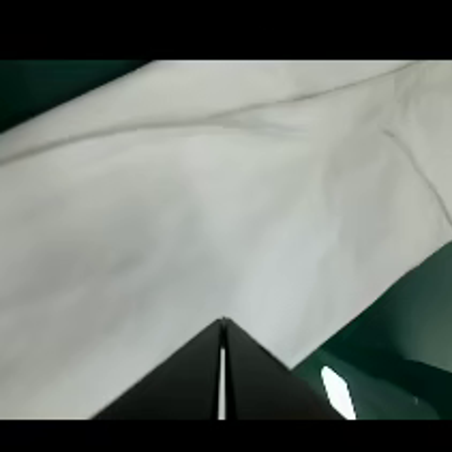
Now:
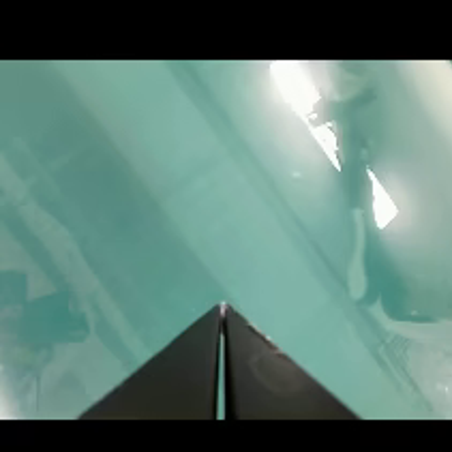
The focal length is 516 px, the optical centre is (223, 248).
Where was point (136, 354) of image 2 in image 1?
[85, 367]
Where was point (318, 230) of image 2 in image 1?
[370, 225]
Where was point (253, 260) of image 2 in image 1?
[289, 247]
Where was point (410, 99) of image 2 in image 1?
out of view
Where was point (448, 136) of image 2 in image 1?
out of view
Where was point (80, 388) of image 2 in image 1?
out of view
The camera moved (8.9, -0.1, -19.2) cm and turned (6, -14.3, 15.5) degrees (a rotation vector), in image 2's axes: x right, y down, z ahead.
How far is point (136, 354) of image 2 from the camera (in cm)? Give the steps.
Match in image 1: (85, 367)
Lens distortion: small
Without the rotation = (85, 367) rotated by (-6, 14.3, -15.5) degrees = (257, 437)
Disparity in x = 257 - 136 = 121 px
Pixels from centre = 257 - 223 = 34 px
Depth = (focal length * move right - pixels from centre * move ahead) / disparity = (516 * 8.9 - 34 * (-19.2)) / 121 = (4592.4 - (-652.8)) / 121 = 5245.2 / 121 = 43.3 cm
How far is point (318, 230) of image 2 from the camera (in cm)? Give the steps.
Match in image 1: (370, 225)
Lens distortion: small
Without the rotation = (370, 225) rotated by (-6, 14.3, -15.5) degrees = (515, 218)
Disparity in x = 515 - 318 = 197 px
Pixels from centre = 515 - 223 = 292 px
Depth = (focal length * move right - pixels from centre * move ahead) / disparity = (516 * 8.9 - 292 * (-19.2)) / 197 = (4592.4 - (-5606.4)) / 197 = 10198.8 / 197 = 51.8 cm
